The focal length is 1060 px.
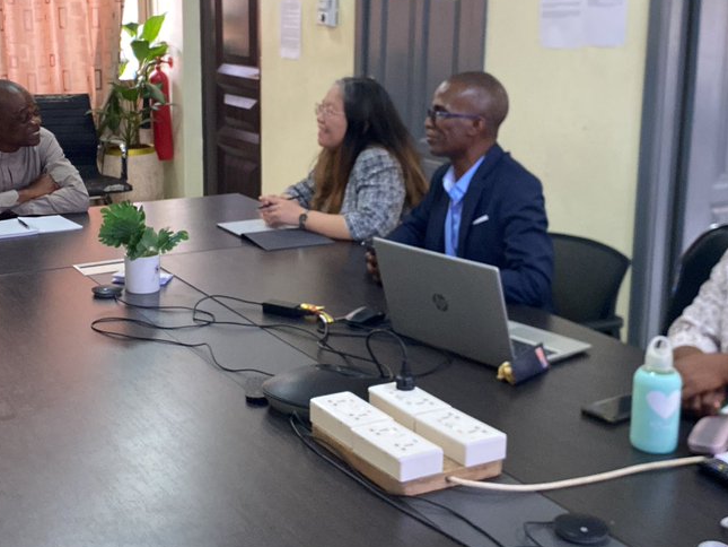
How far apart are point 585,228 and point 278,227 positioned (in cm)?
114

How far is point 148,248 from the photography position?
2.50m

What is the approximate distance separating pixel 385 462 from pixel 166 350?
762 mm

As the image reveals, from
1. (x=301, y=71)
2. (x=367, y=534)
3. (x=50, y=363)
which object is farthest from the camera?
(x=301, y=71)

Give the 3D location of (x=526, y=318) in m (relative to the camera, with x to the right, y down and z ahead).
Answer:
(0.37, 0.10, 2.43)

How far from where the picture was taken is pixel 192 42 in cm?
611

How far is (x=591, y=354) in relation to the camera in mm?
2189

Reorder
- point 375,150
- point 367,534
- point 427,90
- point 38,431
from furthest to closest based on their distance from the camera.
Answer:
1. point 427,90
2. point 375,150
3. point 38,431
4. point 367,534

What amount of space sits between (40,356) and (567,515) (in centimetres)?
115

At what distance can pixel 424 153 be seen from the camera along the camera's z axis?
14.5 ft

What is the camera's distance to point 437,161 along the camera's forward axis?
14.2 feet

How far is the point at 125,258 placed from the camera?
2530 mm

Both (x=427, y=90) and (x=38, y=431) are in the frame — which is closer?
(x=38, y=431)

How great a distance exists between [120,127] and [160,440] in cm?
486

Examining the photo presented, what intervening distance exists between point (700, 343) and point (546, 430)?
0.47m

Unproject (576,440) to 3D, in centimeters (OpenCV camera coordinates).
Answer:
(34, 27, 176)

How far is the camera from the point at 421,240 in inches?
116

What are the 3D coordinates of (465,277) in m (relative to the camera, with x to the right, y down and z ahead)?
(0.19, 0.01, 2.01)

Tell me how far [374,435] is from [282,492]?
16cm

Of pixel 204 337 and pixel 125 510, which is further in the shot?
pixel 204 337

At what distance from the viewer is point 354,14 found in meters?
4.65

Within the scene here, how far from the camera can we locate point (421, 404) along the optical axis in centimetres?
172

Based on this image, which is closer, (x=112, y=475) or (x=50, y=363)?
(x=112, y=475)
